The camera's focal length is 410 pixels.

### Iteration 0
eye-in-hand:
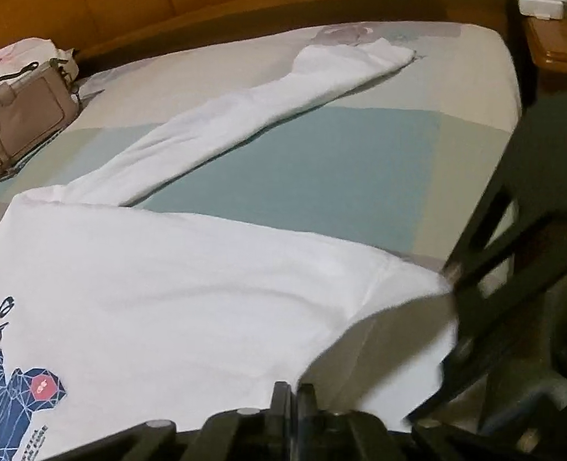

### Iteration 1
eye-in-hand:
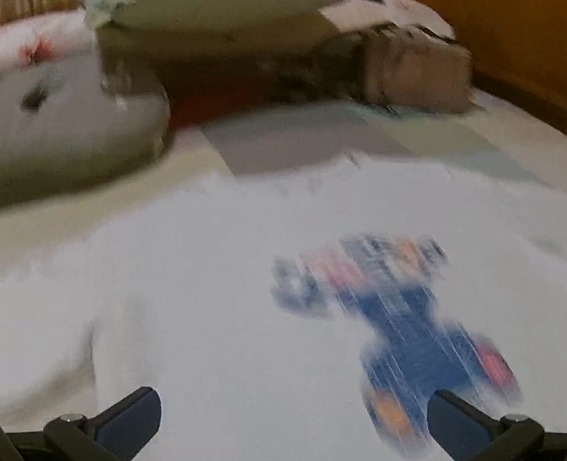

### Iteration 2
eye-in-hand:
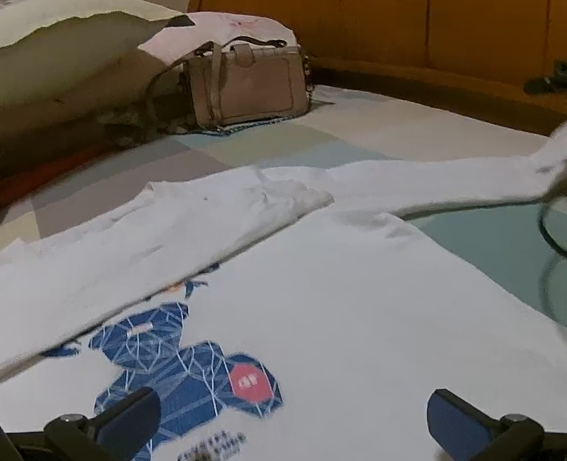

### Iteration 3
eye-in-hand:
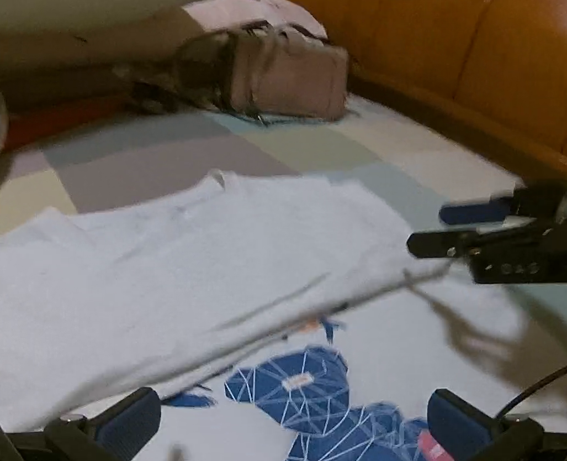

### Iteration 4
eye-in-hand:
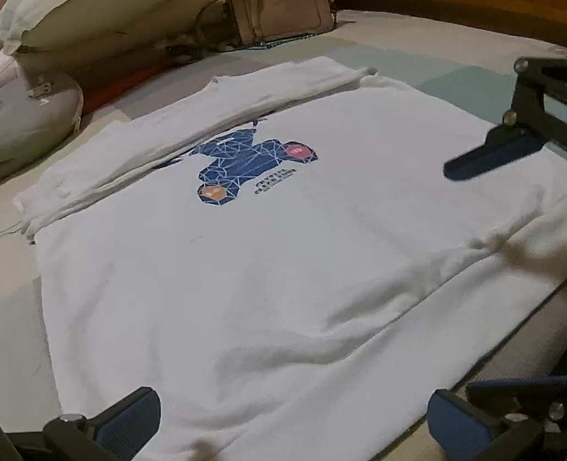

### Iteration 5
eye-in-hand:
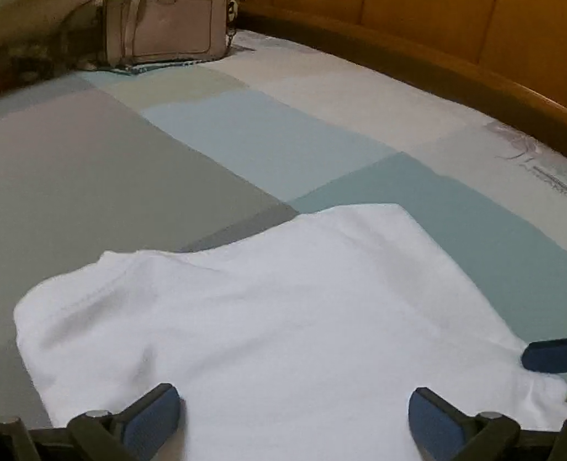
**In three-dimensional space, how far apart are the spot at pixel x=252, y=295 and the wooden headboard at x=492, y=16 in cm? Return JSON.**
{"answer_cm": 65.9}

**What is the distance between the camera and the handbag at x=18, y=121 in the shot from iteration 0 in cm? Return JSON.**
{"answer_cm": 61.0}

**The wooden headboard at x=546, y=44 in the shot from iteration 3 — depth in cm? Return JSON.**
{"answer_cm": 63.2}

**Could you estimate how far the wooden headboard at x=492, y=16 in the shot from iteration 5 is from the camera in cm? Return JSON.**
{"answer_cm": 56.3}

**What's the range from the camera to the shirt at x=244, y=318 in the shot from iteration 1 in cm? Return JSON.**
{"answer_cm": 26.3}

